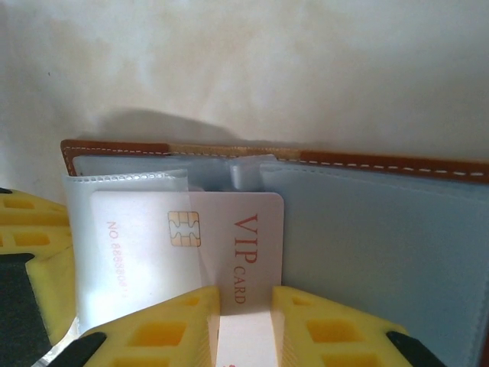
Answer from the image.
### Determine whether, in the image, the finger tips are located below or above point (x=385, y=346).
The finger tips appear above point (x=385, y=346) in the image.

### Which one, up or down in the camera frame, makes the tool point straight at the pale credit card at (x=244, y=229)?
Seen from the hand camera, aiming at the pale credit card at (x=244, y=229) calls for a shift up.

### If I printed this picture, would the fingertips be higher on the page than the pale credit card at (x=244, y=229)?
No.

